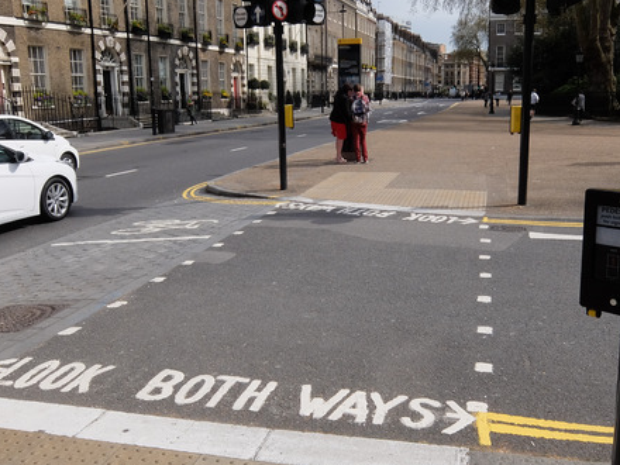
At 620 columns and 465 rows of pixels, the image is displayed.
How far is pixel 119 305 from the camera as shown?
6023 mm

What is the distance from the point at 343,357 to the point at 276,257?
2891 mm

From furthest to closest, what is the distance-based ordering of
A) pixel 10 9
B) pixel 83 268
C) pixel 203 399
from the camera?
pixel 10 9 → pixel 83 268 → pixel 203 399

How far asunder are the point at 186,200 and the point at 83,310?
5.77 metres

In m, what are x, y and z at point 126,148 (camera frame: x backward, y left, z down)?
(-23.07, 6.05, -2.76)

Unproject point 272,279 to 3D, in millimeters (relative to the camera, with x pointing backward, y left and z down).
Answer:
(-6697, 357, 452)

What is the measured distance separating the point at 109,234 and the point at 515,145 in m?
15.5

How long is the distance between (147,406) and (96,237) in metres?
5.21

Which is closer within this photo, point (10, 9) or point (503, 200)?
point (503, 200)

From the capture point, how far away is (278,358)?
4785 mm

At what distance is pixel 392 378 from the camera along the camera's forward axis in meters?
4.44

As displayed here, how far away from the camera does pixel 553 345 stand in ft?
16.1

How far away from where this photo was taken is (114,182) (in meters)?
14.2

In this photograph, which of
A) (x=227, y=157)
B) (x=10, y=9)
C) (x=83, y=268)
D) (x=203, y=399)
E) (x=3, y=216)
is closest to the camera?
(x=203, y=399)

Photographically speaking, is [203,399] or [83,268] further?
[83,268]

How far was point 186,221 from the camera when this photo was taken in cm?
965

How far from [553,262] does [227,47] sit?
42241 millimetres

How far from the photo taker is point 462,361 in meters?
4.68

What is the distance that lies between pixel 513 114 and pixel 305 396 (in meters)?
6.64

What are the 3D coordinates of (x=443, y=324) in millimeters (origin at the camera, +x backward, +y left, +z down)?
(-5382, -1029, 713)

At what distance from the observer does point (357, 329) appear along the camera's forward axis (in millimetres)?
5312

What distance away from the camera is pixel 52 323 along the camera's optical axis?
5646 mm

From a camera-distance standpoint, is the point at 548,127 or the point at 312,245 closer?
the point at 312,245
